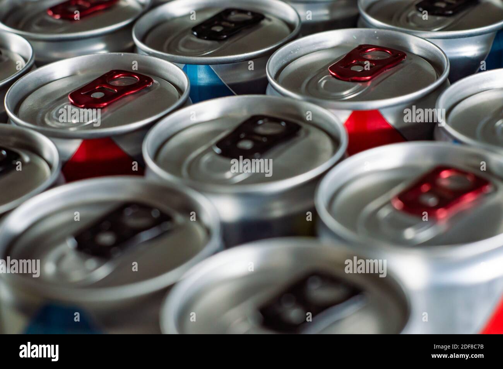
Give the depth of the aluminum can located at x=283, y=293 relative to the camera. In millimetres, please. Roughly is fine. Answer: 220 mm
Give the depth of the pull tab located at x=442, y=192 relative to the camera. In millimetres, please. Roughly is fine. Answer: 242 mm
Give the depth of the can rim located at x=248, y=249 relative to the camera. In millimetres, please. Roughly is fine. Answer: 227 mm
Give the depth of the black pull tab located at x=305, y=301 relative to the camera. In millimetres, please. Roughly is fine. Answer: 217 mm
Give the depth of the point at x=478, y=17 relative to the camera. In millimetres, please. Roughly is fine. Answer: 337 mm
